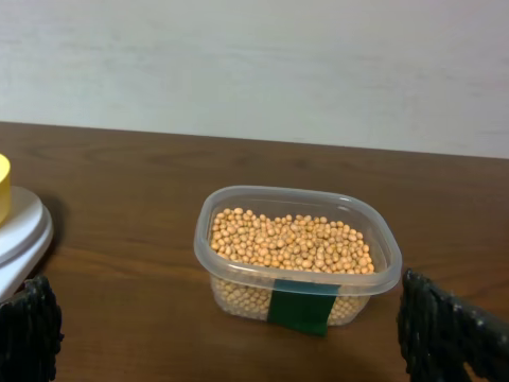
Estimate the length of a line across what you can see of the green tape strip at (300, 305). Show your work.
Physical span ≈ 4.6 cm
Edges: (271, 300), (330, 311)
Span in pixels = √((330 − 271)² + (311 − 300)²) = 60 px
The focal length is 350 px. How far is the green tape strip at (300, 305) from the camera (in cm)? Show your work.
Depth = focal length × physical span / span in pixels = 350 × 4.6 / 60 = 26.8 cm
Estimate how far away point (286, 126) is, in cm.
60.6
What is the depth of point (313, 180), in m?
0.498
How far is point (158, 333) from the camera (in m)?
0.279
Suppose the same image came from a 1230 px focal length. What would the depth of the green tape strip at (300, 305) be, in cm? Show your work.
Depth = focal length × physical span / span in pixels = 1230 × 4.6 / 60 = 94.3 cm
